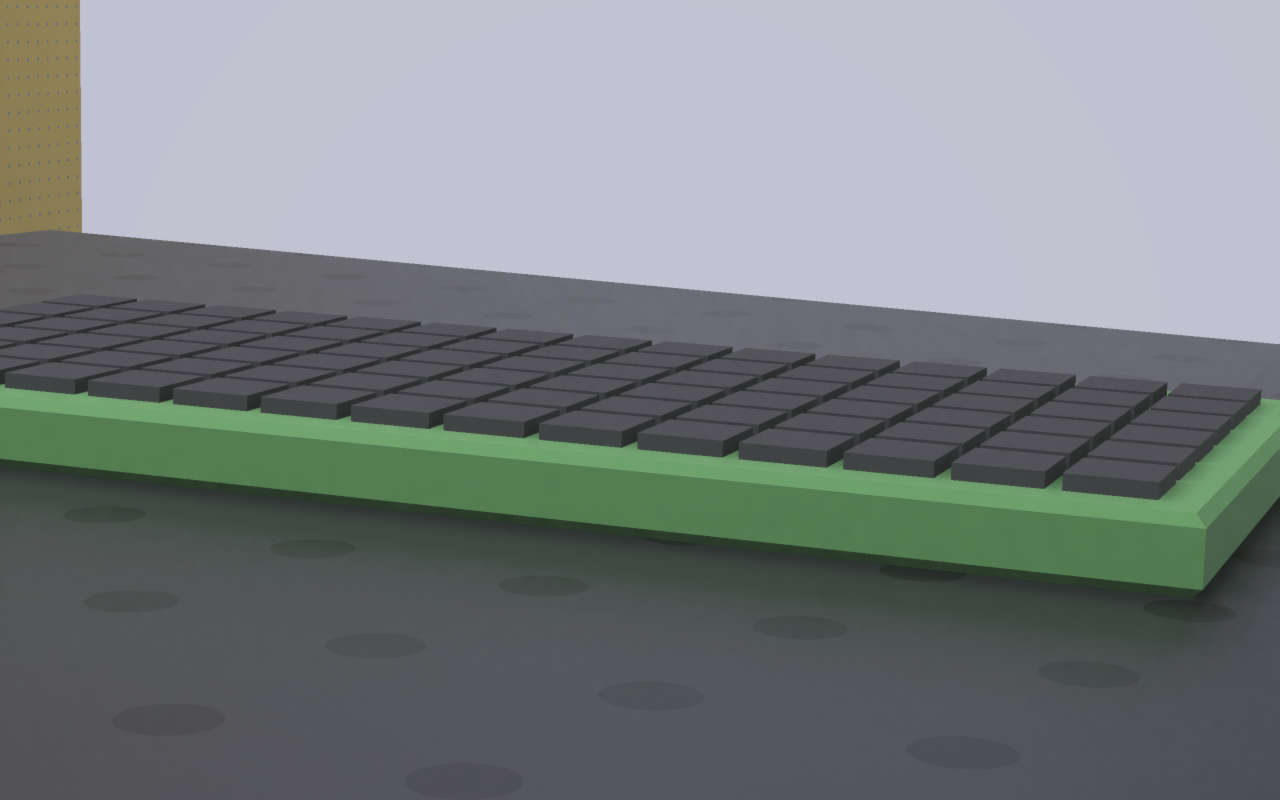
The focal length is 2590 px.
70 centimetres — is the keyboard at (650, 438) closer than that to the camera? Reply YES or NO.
YES
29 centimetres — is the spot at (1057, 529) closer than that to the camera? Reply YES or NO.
NO
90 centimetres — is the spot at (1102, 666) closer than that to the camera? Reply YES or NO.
YES
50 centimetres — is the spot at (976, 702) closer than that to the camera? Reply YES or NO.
YES
